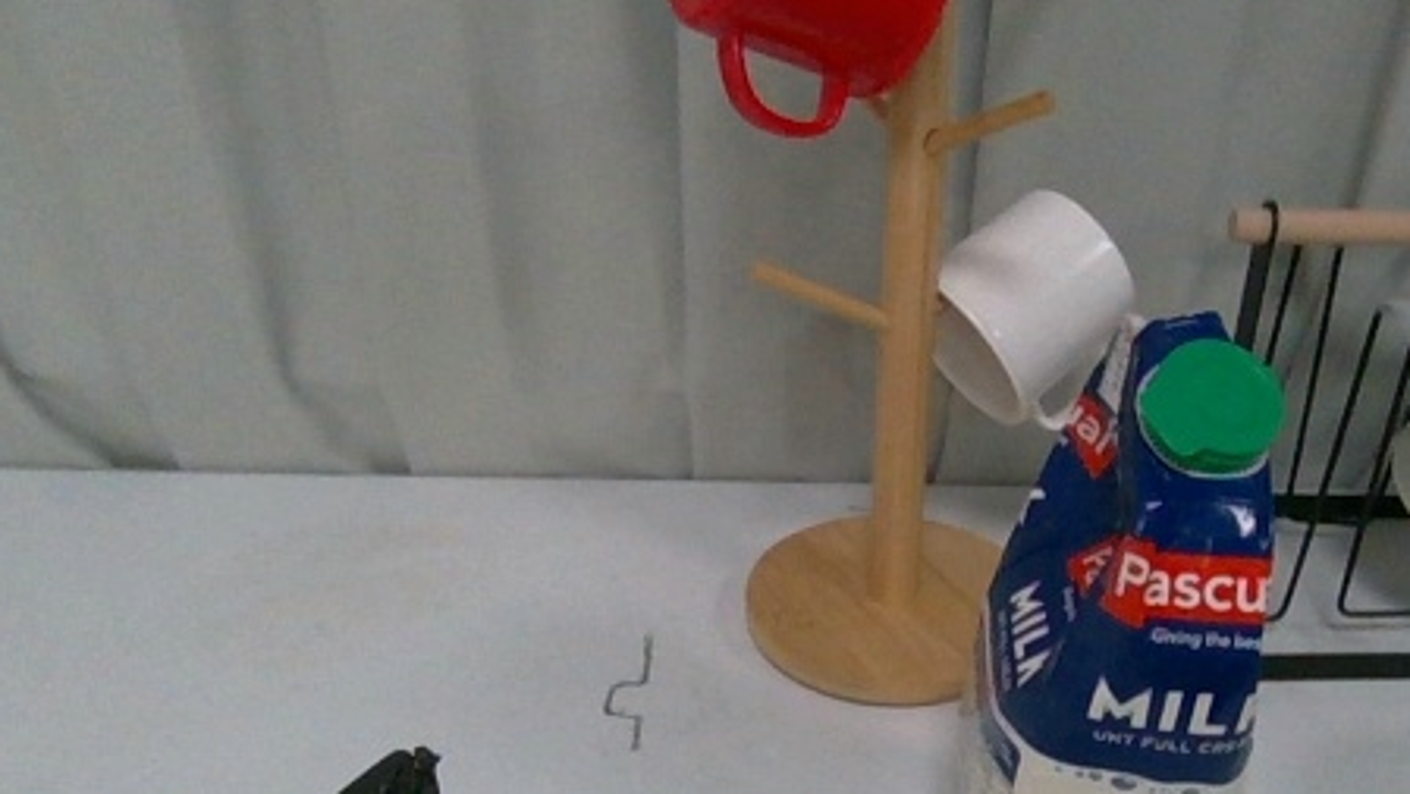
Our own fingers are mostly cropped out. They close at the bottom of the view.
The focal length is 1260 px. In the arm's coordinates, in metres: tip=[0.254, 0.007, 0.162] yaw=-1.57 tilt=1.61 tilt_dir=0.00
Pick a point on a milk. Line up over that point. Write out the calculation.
Milk: pixel (1116, 735)
Where the gripper would land: below the picture
Gap right in the picture ≈ 0.068 m
Gap up in the picture ≈ 0.157 m
Picture right, in the arm's axes = (cos(yaw), sin(yaw)) = (cos(-1.57), sin(-1.57)) = (0.001, -1.000)
Picture up, in the arm's axes = (-sin(yaw), cos(yaw)) = (1.000, 0.001)
Move = gap right * picture right + gap up * picture up = 0.068 * (0.001, -1.000) + 0.157 * (1.000, 0.001) = (0.157, -0.068) m
New position = tip + move = (0.254, 0.007) + (0.157, -0.068) = (0.411, -0.061) m
Distance to move = sqrt(0.157^2 + (-0.068)^2) = 0.171 m
Lined up before moving (within 0.02 m)? 0.171 >= 0.02, so no
